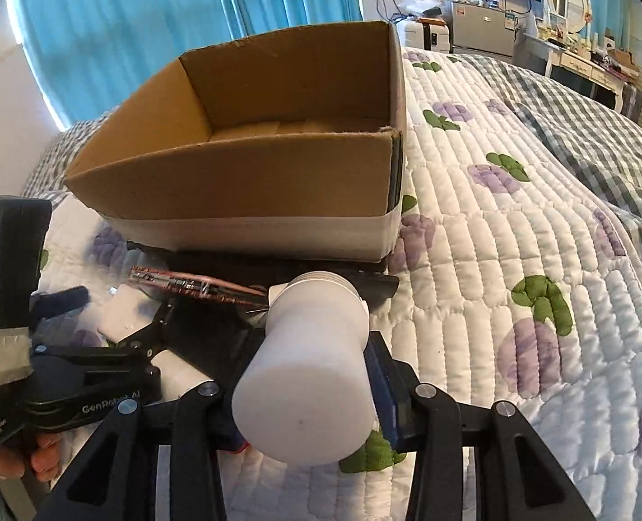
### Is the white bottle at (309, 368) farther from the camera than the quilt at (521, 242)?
no

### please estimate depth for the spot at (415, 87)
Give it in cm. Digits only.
28.8

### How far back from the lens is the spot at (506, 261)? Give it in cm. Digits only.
14.4

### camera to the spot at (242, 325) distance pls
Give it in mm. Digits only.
154

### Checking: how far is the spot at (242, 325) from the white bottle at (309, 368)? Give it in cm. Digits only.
10.3

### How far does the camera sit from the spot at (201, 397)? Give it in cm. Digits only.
6.7

